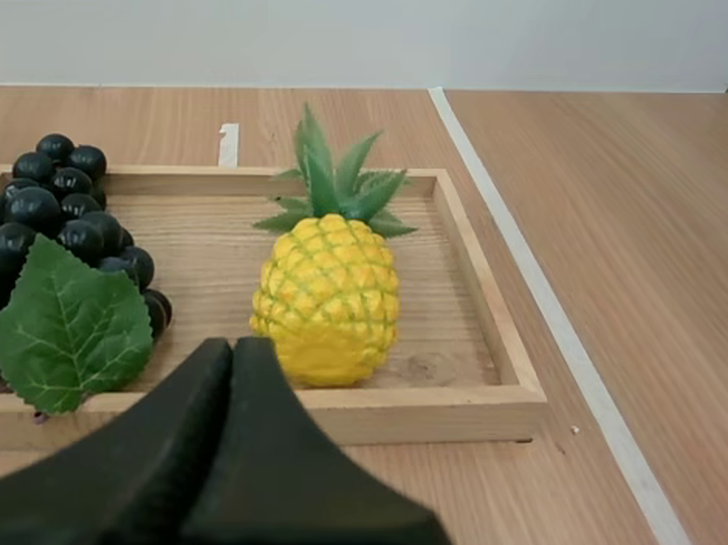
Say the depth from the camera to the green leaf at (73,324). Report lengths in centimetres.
~21 cm
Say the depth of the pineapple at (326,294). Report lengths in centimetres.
~22 cm
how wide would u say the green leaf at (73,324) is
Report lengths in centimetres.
~5 cm
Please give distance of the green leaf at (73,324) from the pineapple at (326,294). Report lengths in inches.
~4 in
